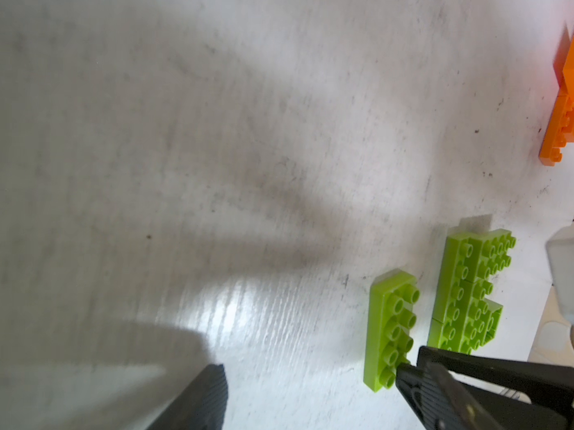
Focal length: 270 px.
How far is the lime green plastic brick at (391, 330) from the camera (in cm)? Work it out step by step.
Actual size ≈ 6.5 cm
Opposite edges: (387, 388), (396, 274)
Apparent size = √((396 - 387)² + (388 - 274)²) = 114 px
Distance = focal length · actual size / apparent size = 270 · 6.5 / 114 = 15.4 cm
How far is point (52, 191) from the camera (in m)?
0.06
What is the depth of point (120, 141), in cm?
6.9
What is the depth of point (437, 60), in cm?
14.5
